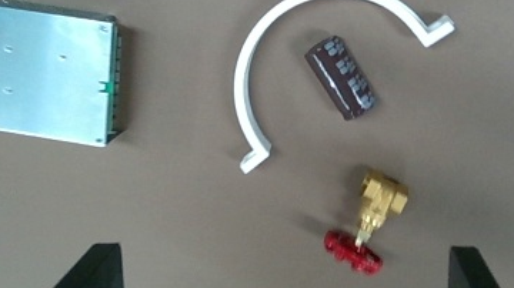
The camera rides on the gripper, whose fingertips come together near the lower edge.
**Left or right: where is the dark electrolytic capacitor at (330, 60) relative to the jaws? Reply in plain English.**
Compared with the jaws, the dark electrolytic capacitor at (330, 60) is off to the right.

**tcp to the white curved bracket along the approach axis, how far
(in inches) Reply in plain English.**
To be level with the white curved bracket, the gripper must still advance 9.9 in.

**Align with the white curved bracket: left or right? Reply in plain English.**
Relative to the end effector, the white curved bracket falls on the right.

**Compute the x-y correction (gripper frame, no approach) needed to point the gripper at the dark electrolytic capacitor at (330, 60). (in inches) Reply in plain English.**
To center the dark electrolytic capacitor at (330, 60) on the tool axis, the gripper moves 0.7 in right and 1.8 in up.

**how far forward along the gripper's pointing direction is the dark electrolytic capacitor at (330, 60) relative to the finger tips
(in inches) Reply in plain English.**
The forward offset of the dark electrolytic capacitor at (330, 60) from the gripper's fingertips along the gripper's axis is 10.1 in.

